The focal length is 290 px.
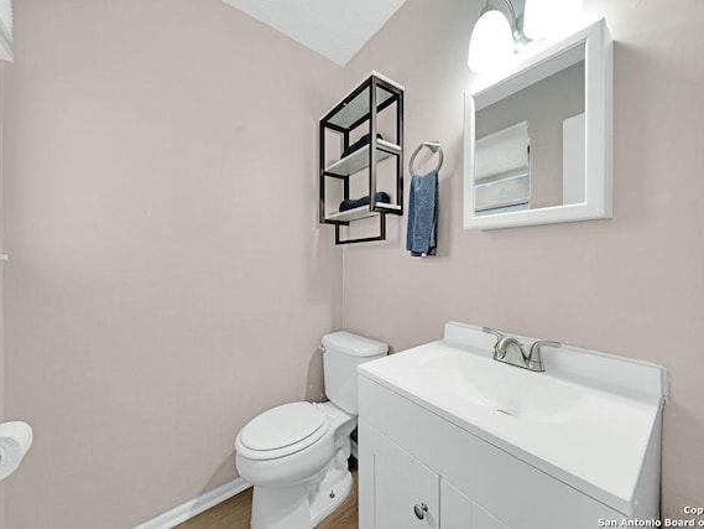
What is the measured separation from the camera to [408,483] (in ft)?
2.52

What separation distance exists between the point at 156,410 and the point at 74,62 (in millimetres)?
1420

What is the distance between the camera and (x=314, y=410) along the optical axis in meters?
1.40

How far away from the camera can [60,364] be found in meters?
1.14

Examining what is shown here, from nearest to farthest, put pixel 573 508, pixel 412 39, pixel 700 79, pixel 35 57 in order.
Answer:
pixel 573 508
pixel 700 79
pixel 35 57
pixel 412 39

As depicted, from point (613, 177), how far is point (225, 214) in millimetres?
1510

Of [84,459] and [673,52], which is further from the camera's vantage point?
[84,459]

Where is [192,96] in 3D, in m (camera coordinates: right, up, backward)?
(-0.73, 0.78, -1.38)

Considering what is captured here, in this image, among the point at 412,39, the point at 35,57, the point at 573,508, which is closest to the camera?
the point at 573,508

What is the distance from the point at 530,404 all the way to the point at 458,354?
26 cm

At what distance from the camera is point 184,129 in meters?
1.36

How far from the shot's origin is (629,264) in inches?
28.0

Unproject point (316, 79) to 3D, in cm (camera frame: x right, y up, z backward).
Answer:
(-20, 110, -172)

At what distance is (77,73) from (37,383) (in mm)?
1152

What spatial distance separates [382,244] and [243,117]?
0.96 m

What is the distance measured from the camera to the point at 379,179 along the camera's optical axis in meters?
1.56

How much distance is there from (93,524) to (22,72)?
1.69 metres

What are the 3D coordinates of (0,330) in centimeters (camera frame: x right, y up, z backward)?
(-119, -22, -106)

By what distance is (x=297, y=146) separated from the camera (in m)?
1.65

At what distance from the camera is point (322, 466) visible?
47.9 inches

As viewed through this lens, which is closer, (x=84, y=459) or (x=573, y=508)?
(x=573, y=508)

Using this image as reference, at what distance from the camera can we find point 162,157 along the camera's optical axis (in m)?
1.31

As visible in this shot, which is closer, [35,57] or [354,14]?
[35,57]
